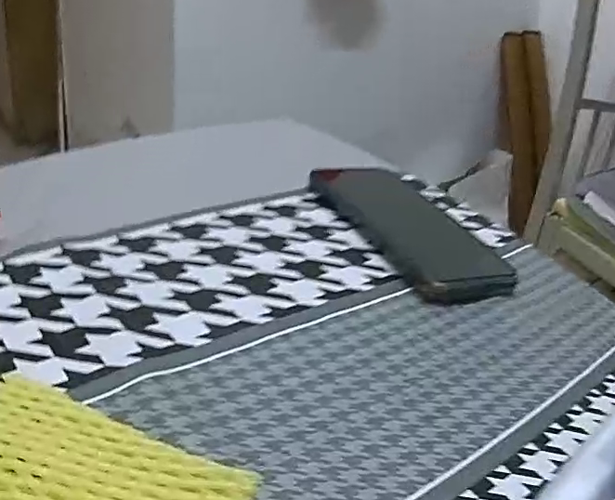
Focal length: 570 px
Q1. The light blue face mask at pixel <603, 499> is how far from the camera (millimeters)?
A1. Somewhere near 146 mm.

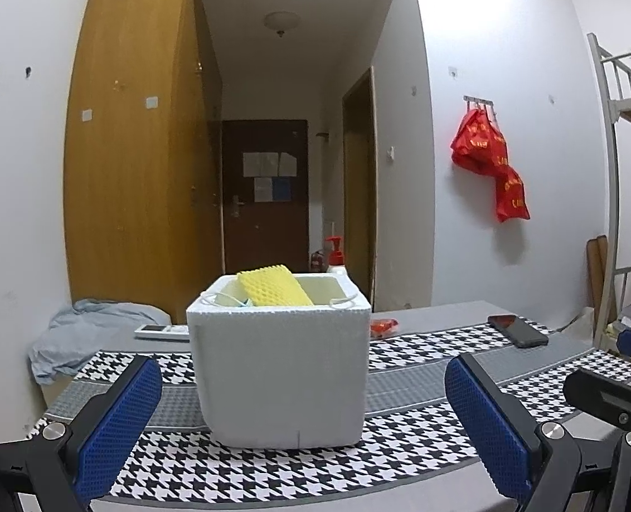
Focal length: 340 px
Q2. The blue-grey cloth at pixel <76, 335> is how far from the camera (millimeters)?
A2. Somewhere near 1145 mm.

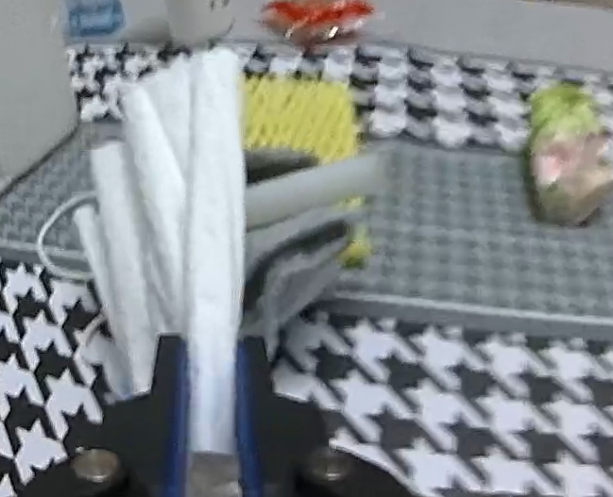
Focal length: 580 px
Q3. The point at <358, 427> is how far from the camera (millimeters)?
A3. Somewhere near 177 mm.

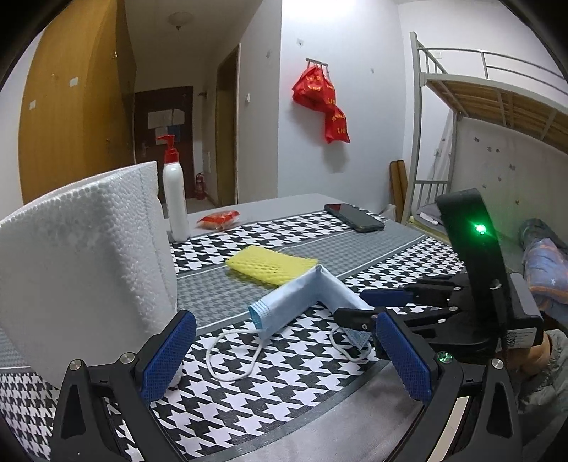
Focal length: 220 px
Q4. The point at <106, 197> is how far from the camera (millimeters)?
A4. Somewhere near 73 mm.

